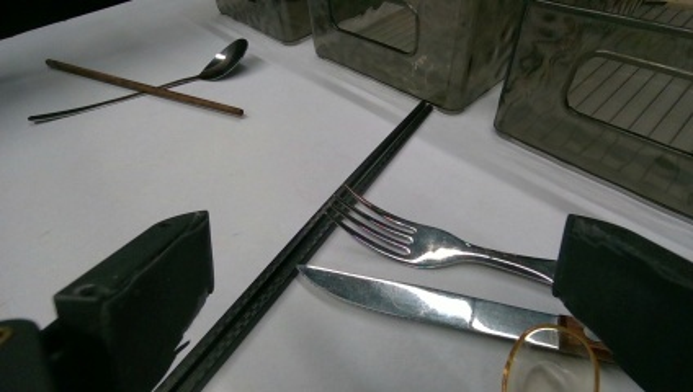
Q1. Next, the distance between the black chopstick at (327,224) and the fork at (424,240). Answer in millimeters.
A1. Roughly 49 millimeters.

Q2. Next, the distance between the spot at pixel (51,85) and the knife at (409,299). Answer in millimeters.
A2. Roughly 381 millimeters.

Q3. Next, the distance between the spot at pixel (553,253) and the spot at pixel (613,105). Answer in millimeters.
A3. Roughly 128 millimeters.

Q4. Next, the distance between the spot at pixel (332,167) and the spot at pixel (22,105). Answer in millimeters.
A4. Roughly 300 millimeters.

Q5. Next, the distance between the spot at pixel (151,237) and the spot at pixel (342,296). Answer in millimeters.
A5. Roughly 97 millimeters.

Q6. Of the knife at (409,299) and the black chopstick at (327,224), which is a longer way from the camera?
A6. The black chopstick is further away.

